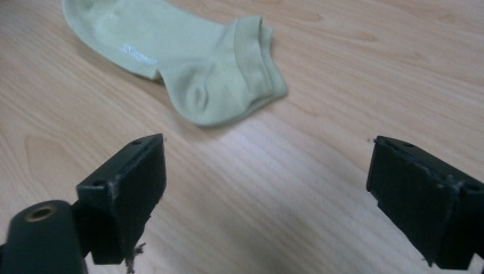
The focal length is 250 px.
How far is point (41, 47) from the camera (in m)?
0.215
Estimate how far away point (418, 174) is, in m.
0.070
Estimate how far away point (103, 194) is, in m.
0.061
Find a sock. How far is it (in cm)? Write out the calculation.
Position in the image: (209, 58)
Edges: (91, 47), (282, 79)
Size in the image = √((282 − 91)² + (79 − 47)²) = 194 px
Actual size ≈ 15.2 cm
Depth = focal length × actual size ÷ size in the image = 250 × 15.2 ÷ 194 = 19.6 cm
